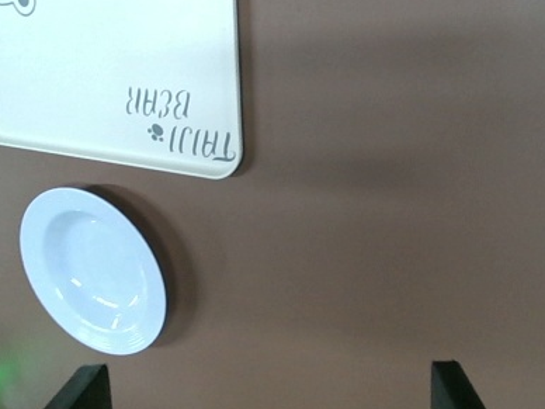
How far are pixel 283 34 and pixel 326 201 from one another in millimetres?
159

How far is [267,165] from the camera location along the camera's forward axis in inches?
20.94

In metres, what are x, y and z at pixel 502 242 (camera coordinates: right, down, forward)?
(0.195, 0.032, 0.452)

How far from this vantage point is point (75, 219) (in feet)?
2.178

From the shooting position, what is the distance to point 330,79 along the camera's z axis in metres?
0.470

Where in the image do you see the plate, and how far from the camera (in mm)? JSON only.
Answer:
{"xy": [92, 273], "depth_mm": 699}

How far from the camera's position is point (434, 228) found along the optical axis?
1.560ft

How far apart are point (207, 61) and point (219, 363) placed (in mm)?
358

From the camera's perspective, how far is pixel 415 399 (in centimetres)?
55.3

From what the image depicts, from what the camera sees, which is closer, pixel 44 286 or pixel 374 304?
pixel 374 304

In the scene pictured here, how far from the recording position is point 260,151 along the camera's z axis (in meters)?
0.531

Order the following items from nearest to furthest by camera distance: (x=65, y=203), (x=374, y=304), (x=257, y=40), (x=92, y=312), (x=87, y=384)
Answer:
1. (x=87, y=384)
2. (x=257, y=40)
3. (x=374, y=304)
4. (x=65, y=203)
5. (x=92, y=312)

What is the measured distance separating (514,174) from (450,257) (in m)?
0.096

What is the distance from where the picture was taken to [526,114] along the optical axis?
406 mm

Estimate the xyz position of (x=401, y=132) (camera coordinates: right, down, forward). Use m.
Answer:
(0.110, -0.062, 0.458)

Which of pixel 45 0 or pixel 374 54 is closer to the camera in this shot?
pixel 374 54

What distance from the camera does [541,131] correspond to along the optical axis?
405mm

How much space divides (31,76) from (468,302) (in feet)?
1.742
